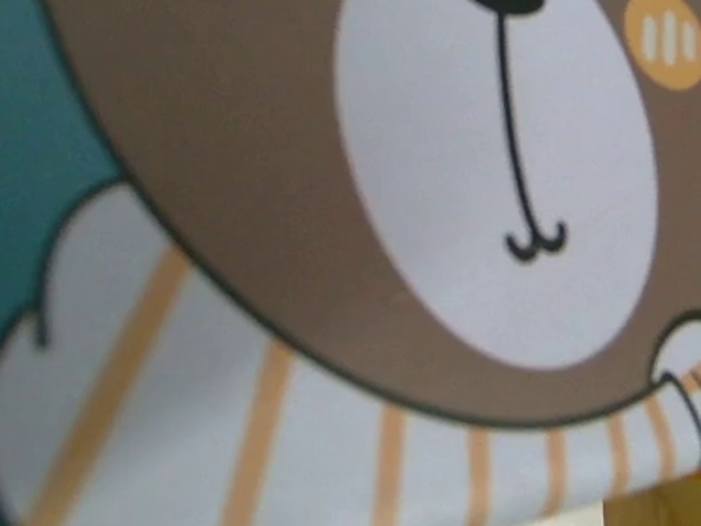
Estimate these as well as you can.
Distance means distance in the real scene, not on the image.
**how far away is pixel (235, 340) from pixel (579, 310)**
1.8 centimeters

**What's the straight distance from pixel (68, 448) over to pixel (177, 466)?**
0.4 centimeters

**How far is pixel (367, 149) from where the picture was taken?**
3.3 centimeters

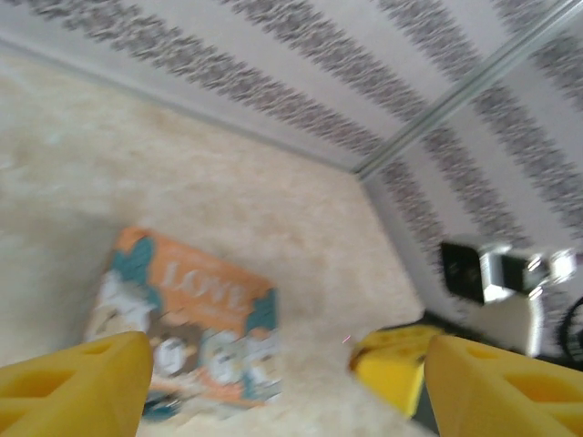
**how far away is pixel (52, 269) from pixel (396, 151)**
81.9 centimeters

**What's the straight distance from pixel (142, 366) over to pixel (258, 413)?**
33.8 centimeters

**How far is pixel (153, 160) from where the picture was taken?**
48.4 centimeters

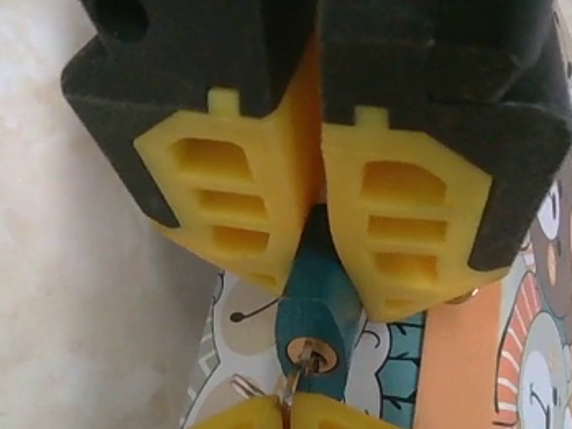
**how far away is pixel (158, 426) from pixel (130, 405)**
1.0 centimeters

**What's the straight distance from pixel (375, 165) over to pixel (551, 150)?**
2.2 centimeters

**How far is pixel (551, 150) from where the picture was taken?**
6.5 centimeters

